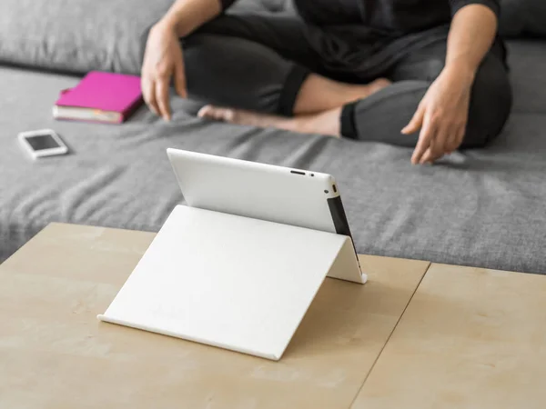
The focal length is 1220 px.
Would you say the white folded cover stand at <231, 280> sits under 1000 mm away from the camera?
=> no
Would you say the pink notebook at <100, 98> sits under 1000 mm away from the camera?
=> no
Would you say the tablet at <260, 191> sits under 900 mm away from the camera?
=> no
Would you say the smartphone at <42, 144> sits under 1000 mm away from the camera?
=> no
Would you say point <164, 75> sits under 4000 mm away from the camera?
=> yes
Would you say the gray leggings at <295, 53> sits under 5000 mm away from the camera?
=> yes
